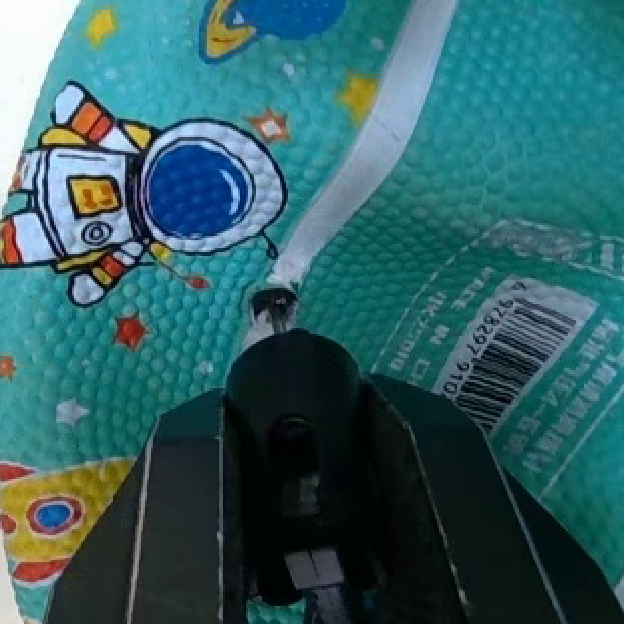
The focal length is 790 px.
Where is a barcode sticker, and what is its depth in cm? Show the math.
Location: (532, 319)
Edge pixels: (478, 316), (547, 371)
Size in pixels = sqrt((547 - 478)**2 + (371 - 316)**2) = 88 px
Physical size ~ 1.1 cm
Depth = focal length * physical size / size in pixels = 790 * 1.1 / 88 = 9.9 cm
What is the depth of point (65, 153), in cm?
10.9
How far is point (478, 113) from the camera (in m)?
0.102
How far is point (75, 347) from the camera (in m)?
0.110
